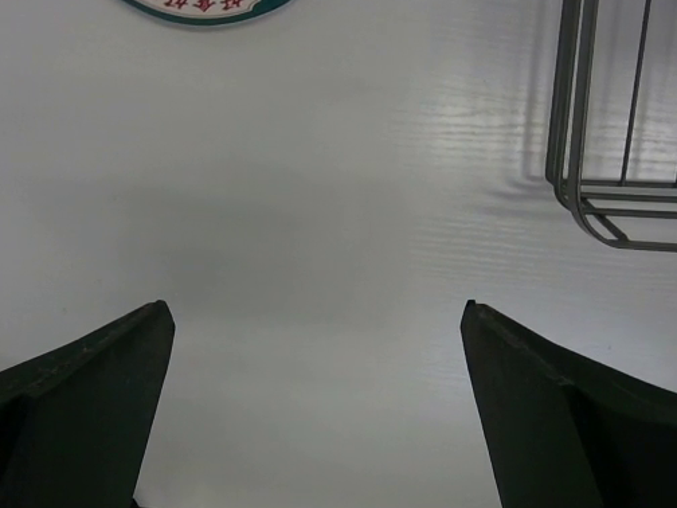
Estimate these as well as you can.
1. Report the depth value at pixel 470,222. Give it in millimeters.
319
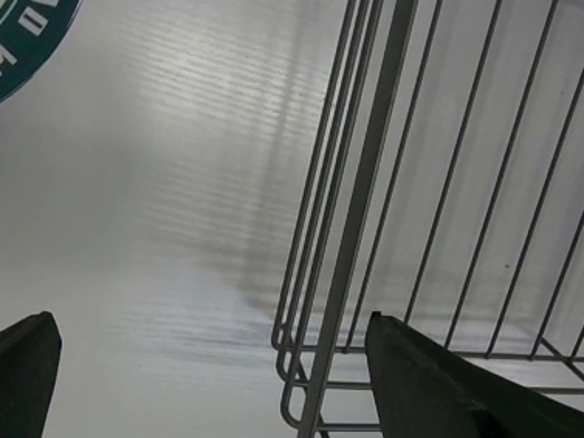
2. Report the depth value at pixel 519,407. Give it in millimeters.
88
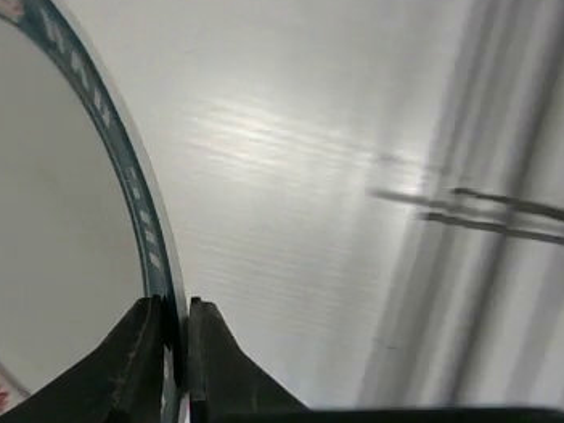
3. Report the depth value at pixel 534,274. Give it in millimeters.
312
